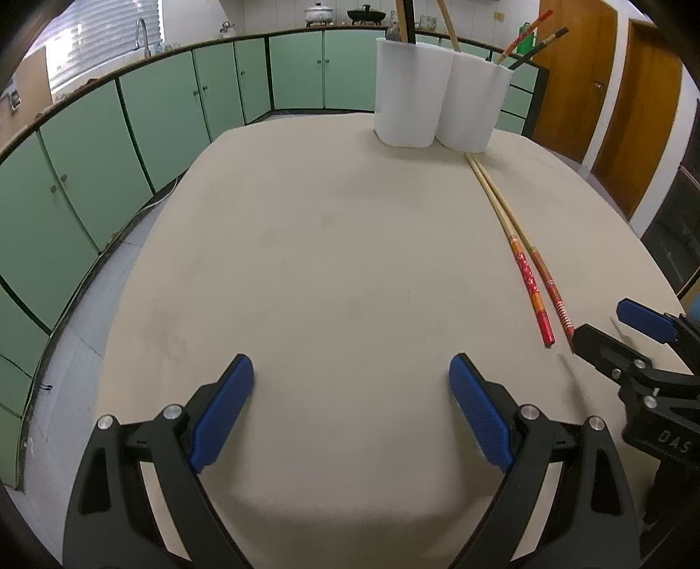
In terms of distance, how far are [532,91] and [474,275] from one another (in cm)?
217.0

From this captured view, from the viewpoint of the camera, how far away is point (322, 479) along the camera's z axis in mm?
90

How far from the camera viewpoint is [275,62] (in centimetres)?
154.8

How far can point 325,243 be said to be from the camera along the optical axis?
0.172 meters

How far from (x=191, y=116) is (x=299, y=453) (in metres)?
1.668

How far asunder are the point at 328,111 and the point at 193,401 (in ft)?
7.647

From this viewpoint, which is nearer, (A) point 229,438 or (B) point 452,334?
(A) point 229,438

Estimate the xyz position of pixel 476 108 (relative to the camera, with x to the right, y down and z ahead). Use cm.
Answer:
(13.8, -20.0, 22.8)

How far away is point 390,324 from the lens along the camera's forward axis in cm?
13.6

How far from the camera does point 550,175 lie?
0.274 metres

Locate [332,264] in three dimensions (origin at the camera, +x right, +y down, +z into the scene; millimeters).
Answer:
(-12, -13, 160)

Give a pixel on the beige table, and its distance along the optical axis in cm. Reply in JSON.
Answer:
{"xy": [306, 262], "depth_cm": 16.1}

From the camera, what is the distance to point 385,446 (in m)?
0.099

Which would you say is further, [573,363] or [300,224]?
[300,224]

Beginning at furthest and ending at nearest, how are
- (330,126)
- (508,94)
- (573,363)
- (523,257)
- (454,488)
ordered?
(508,94)
(330,126)
(523,257)
(573,363)
(454,488)

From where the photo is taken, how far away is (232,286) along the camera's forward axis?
15.0 cm

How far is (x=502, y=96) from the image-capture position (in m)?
0.214

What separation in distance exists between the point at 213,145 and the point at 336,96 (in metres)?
1.966
